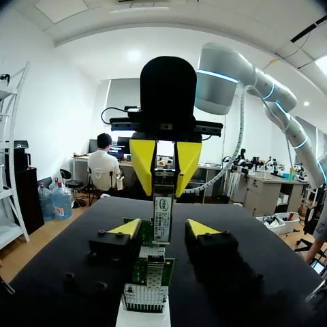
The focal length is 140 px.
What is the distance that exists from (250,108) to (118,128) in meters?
3.494

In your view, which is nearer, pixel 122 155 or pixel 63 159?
pixel 63 159

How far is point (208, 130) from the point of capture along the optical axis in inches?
6.52

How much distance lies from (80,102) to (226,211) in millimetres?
3101

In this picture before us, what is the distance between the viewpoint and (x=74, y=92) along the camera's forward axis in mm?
2135

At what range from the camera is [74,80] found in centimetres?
201.0

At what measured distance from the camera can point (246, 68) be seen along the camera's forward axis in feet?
0.780

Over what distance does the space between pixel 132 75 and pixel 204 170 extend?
2.568 m

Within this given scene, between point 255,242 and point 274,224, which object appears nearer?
point 255,242

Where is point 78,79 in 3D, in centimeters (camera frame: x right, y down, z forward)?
(-169.8, -168.9, 211.8)

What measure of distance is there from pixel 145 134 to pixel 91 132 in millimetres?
3400

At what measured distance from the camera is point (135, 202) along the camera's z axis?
62.4 centimetres

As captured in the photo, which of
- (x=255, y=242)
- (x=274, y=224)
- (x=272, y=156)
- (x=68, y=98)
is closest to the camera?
(x=255, y=242)

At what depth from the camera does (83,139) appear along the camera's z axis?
2.765 m

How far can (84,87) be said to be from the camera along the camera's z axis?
7.951 feet

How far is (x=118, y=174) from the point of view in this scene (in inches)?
83.02

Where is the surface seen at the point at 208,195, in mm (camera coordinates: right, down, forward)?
(946, 683, 2885)

